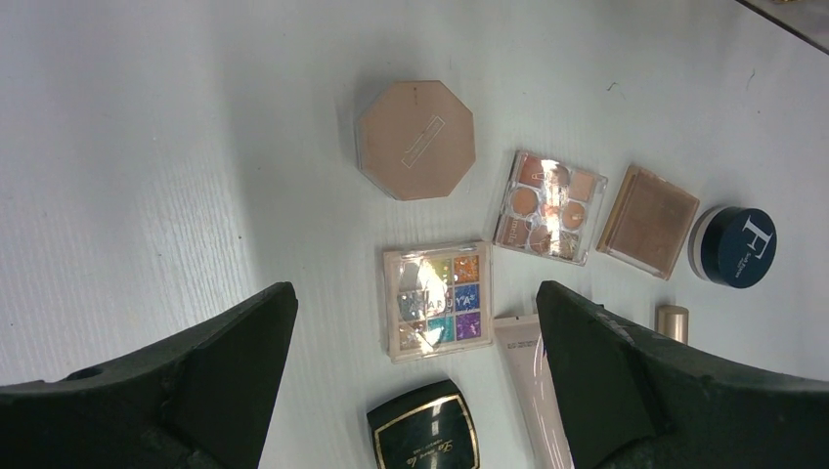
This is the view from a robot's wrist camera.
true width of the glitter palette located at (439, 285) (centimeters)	6.9
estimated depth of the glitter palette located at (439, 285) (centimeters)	27.0
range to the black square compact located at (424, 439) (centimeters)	26.7
